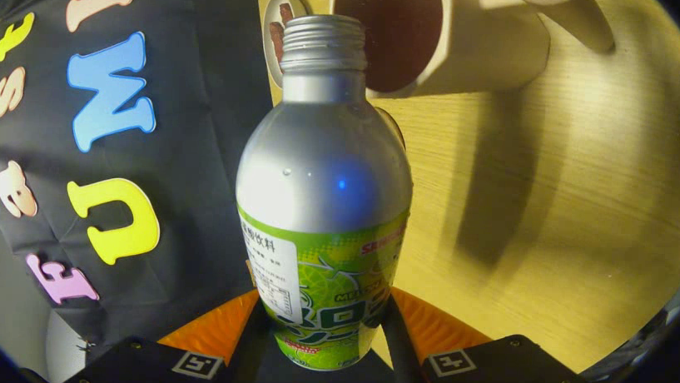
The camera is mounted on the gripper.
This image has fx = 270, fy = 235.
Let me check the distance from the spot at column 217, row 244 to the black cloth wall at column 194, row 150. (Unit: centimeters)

Close to 31.6 cm.

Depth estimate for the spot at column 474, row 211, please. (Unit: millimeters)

Its depth is about 203 mm.

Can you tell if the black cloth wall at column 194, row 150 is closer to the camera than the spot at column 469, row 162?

no

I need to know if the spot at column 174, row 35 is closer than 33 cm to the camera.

no

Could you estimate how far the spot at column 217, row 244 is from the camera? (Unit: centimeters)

Close to 72.6 cm.

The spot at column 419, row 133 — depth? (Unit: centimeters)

23.2 cm or so.

